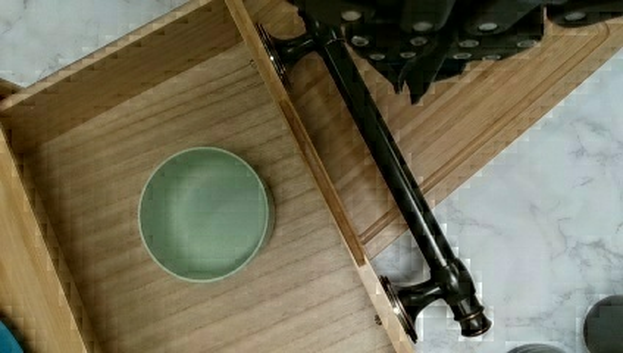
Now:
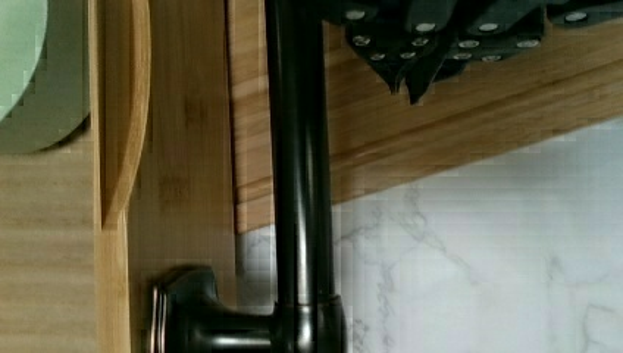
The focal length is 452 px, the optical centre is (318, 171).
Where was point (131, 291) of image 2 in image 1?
[380, 287]
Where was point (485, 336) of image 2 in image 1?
[517, 258]
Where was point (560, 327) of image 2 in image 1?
[550, 236]
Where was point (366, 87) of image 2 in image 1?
[403, 156]
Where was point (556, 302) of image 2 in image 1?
[542, 225]
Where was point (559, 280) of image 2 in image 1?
[538, 214]
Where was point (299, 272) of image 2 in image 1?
[436, 253]
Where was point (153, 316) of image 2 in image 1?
[389, 296]
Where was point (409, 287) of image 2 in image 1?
[468, 250]
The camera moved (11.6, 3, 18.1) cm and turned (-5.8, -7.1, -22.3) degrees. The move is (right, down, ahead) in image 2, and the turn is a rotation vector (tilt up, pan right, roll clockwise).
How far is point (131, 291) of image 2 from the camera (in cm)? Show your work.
Same point in image 1: (380, 287)
Lens distortion: small
Corrected for the turn = (380, 287) rotated by (5.8, 7.1, 22.3) degrees = (395, 267)
Parallax in x = 395 - 131 = 264 px
Pixels from centre = 395 - 318 = 77 px
Depth = (focal length * move right - pixels from centre * move ahead) / parallax = (452 * 11.6 - 77 * 18.1) / 264 = (5243.2 - 1393.7) / 264 = 3849.5 / 264 = 14.6 cm
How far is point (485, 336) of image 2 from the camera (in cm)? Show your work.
Same point in image 1: (517, 258)
Lens distortion: small
Corrected for the turn = (517, 258) rotated by (5.8, 7.1, 22.3) degrees = (539, 298)
Parallax in x = 539 - 485 = 54 px
Pixels from centre = 539 - 318 = 221 px
Depth = (focal length * move right - pixels from centre * move ahead) / parallax = (452 * 11.6 - 221 * 18.1) / 54 = (5243.2 - 4000.1) / 54 = 1243.1 / 54 = 23.0 cm
